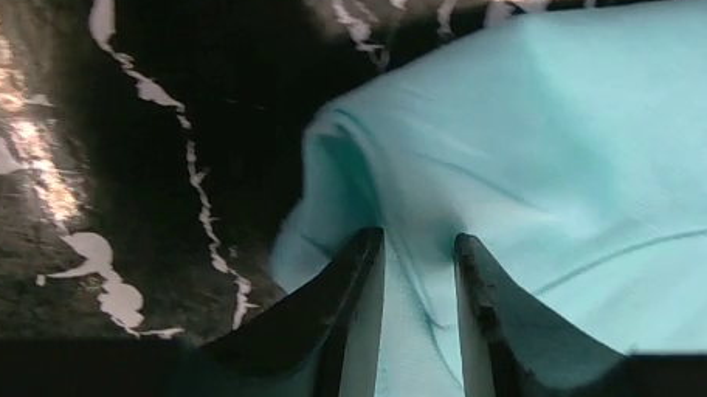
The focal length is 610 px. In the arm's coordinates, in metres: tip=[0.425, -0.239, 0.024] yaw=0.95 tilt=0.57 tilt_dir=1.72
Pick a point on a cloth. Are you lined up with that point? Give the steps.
Cloth: pixel (692, 171)
Where the gripper would land: (409, 233)
Offset right in the picture ≈ 0.089 m
Offset up in the picture ≈ 0.002 m
Picture right, in the arm's axes = (cos(yaw), sin(yaw)) = (cos(0.95), sin(0.95)) = (0.582, 0.813)
Picture up, in the arm's axes = (-sin(yaw), cos(yaw)) = (-0.813, 0.582)
Move = offset right * picture right + offset up * picture up = 0.089 * (0.582, 0.813) + 0.002 * (-0.813, 0.582) = (0.050, 0.074) m
New position = tip + move = (0.425, -0.239) + (0.050, 0.074) = (0.475, -0.165) m
Distance to move = sqrt(0.050^2 + 0.074^2) = 0.089 m
Lined up (within 0.02 m)? 0.089 >= 0.02, so no
